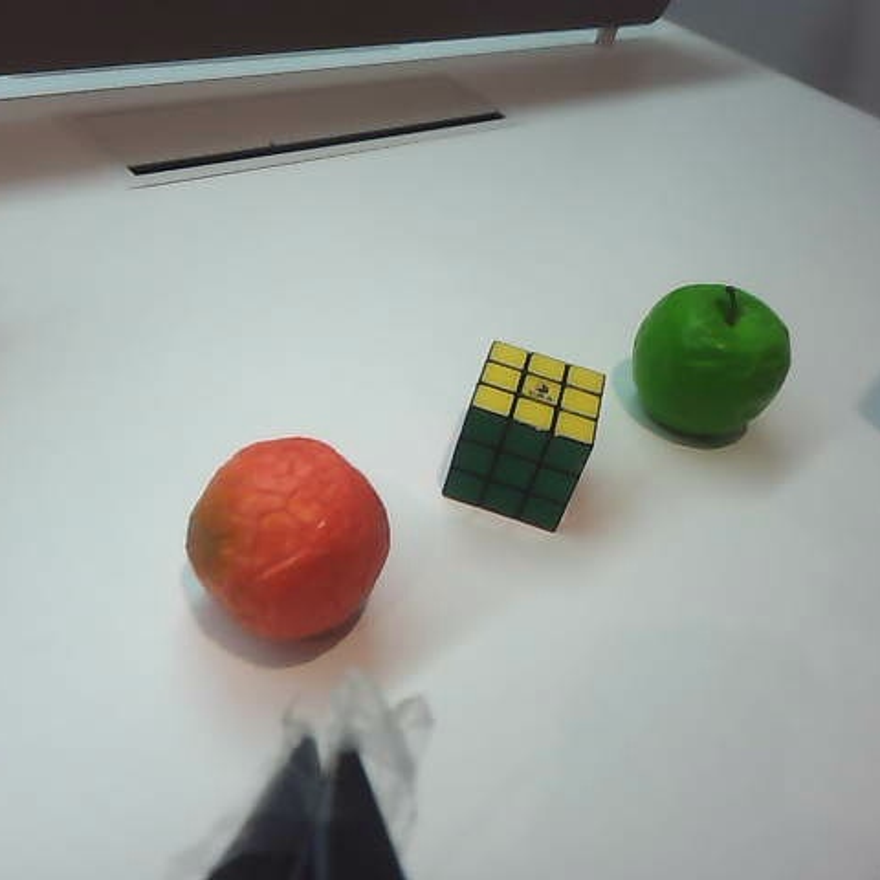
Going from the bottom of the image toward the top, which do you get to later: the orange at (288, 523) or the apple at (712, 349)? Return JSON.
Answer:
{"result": "the apple"}
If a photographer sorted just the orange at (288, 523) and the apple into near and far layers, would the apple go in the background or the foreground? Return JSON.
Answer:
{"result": "the background"}
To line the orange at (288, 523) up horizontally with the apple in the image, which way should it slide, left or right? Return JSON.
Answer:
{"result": "right"}
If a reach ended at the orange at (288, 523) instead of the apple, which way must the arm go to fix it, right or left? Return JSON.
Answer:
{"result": "right"}
